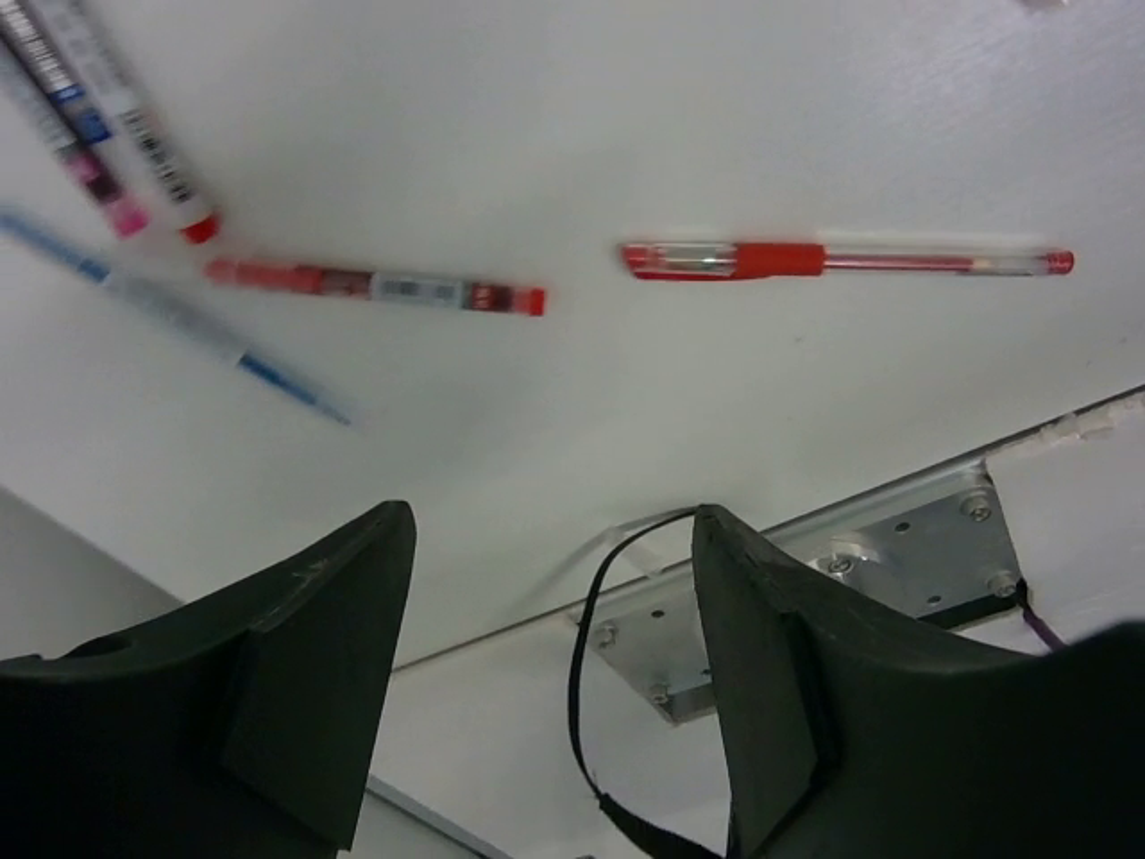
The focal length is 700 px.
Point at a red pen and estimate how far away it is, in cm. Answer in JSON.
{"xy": [653, 260], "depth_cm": 22.8}
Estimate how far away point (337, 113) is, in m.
0.203
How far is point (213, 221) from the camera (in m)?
0.220
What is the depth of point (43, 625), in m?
0.375
